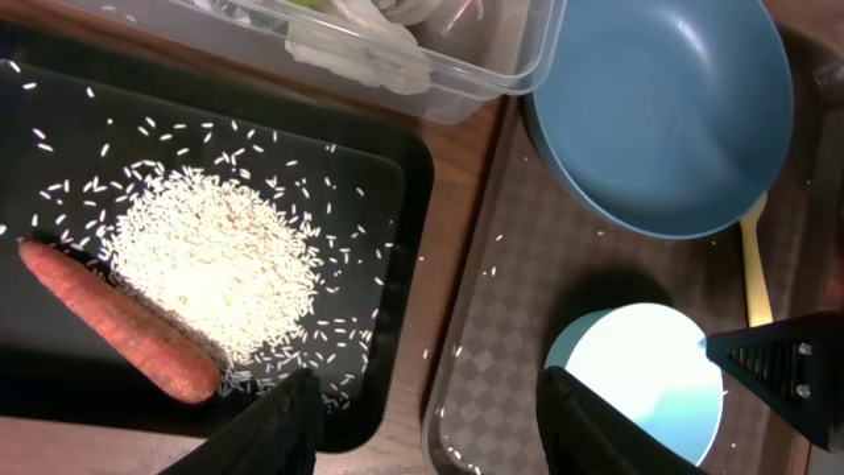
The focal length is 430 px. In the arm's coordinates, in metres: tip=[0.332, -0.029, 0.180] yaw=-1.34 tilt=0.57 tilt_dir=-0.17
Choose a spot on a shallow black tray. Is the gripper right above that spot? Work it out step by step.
Shallow black tray: pixel (71, 383)
Going straight down, the gripper lands at: (354, 307)
Offset right in the image ≈ -0.158 m
Offset up in the image ≈ -0.041 m
Image right, in the arm's axes = (cos(yaw), sin(yaw)) = (cos(-1.34), sin(-1.34)) = (0.229, -0.973)
Image up, in the arm's axes = (-sin(yaw), cos(yaw)) = (0.973, 0.229)
Move = offset right × image right + offset up × image up = -0.158 × (0.229, -0.973) + (-0.041) × (0.973, 0.229) = (-0.076, 0.144) m
Goal = tip + move = (0.332, -0.029) + (-0.076, 0.144) = (0.256, 0.115) m
Length of the move = √((-0.076)² + 0.144²) = 0.163 m
Lined up (within 0.02 m)? 0.163 ≥ 0.02, so no
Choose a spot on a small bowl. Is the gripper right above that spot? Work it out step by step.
Small bowl: pixel (631, 348)
Going straight down, the gripper lands at: (354, 307)
Offset right in the image ≈ 0.194 m
Offset up in the image ≈ -0.030 m
Image right, in the arm's axes = (cos(yaw), sin(yaw)) = (cos(-1.34), sin(-1.34)) = (0.229, -0.973)
Image up, in the arm's axes = (-sin(yaw), cos(yaw)) = (0.973, 0.229)
Move = offset right × image right + offset up × image up = 0.194 × (0.229, -0.973) + (-0.030) × (0.973, 0.229) = (0.015, -0.196) m
Goal = tip + move = (0.332, -0.029) + (0.015, -0.196) = (0.347, -0.225) m
Length of the move = √(0.015² + (-0.196)²) = 0.197 m
Lined up (within 0.02 m)? 0.197 ≥ 0.02, so no
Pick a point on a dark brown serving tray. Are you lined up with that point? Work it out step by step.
Dark brown serving tray: pixel (575, 265)
Going straight down, the gripper lands at: (354, 307)
Offset right in the image ≈ 0.159 m
Offset up in the image ≈ 0.028 m
Image right, in the arm's axes = (cos(yaw), sin(yaw)) = (cos(-1.34), sin(-1.34)) = (0.229, -0.973)
Image up, in the arm's axes = (-sin(yaw), cos(yaw)) = (0.973, 0.229)
Move = offset right × image right + offset up × image up = 0.159 × (0.229, -0.973) + 0.028 × (0.973, 0.229) = (0.064, -0.148) m
Goal = tip + move = (0.332, -0.029) + (0.064, -0.148) = (0.396, -0.177) m
Length of the move = √(0.064² + (-0.148)²) = 0.161 m
Lined up (within 0.02 m)? 0.161 ≥ 0.02, so no
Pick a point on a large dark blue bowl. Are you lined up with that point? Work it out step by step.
Large dark blue bowl: pixel (661, 111)
Going straight down, the gripper lands at: (354, 307)
Offset right in the image ≈ 0.232 m
Offset up in the image ≈ 0.149 m
Image right, in the arm's axes = (cos(yaw), sin(yaw)) = (cos(-1.34), sin(-1.34)) = (0.229, -0.973)
Image up, in the arm's axes = (-sin(yaw), cos(yaw)) = (0.973, 0.229)
Move = offset right × image right + offset up × image up = 0.232 × (0.229, -0.973) + 0.149 × (0.973, 0.229) = (0.198, -0.192) m
Goal = tip + move = (0.332, -0.029) + (0.198, -0.192) = (0.530, -0.221) m
Length of the move = √(0.198² + (-0.192)²) = 0.276 m
Lined up (within 0.02 m)? 0.276 ≥ 0.02, so no
